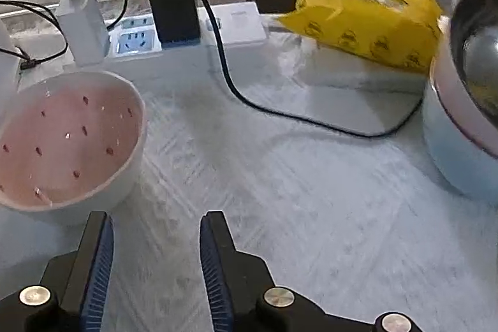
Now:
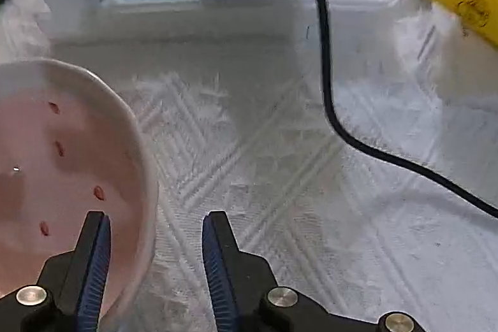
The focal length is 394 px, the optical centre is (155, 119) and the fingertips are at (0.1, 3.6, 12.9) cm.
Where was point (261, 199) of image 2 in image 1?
[202, 145]
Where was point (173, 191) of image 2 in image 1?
[152, 147]
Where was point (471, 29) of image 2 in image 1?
[321, 43]
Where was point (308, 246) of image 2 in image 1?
[234, 165]
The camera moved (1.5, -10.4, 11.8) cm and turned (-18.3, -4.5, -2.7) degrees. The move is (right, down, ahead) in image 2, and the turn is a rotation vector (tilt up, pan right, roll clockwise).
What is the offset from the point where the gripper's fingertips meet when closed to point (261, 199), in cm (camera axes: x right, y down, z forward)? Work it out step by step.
In image 1: (202, 145)
Lens distortion: small
Corrected for the turn = (202, 145) rotated by (18.3, 4.5, 2.7) degrees = (238, 20)
Parallax in y = 20 - 199 = -179 px
Pixels from centre = 20 - 119 = -99 px
Depth = (focal length · move down - pixels from centre · move ahead) / parallax = (394 · (-10.4) - (-99) · 11.8) / (-179) = (-4097.6 - (-1168.2)) / (-179) = -2929.4 / (-179) = 16.4 cm
Right of the camera ≈ 4.6 cm
Down from the camera ≈ 3.5 cm
From the fingertips = (right, down, depth) - fingertips = (4.6, 3.5, 16.4) - (0.1, 3.6, 12.9) = (4.5, -0.1, 3.5) cm
Between the fingers? no
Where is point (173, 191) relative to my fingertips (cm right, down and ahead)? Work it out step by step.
In image 1: (152, 147)
Lens distortion: small
Corrected for the turn = (152, 147) rotated by (18.3, 4.5, 2.7) degrees = (185, 20)
Parallax in y = 20 - 191 = -171 px
Pixels from centre = 20 - 119 = -99 px
Depth = (focal length · move down - pixels from centre · move ahead) / parallax = (394 · (-10.4) - (-99) · 11.8) / (-171) = (-4097.6 - (-1168.2)) / (-171) = -2929.4 / (-171) = 17.1 cm
Right of the camera = (x - centre x) · depth / focal length = (173 - 155) · 17.1 / 394 = 0.8 cm
Down from the camera = (y - centre y) · depth / focal length = (191 - 119) · 17.1 / 394 = 3.1 cm
From the fingertips = (right, down, depth) - fingertips = (0.8, 3.1, 17.1) - (0.1, 3.6, 12.9) = (0.7, -0.5, 4.2) cm
Between the fingers? no
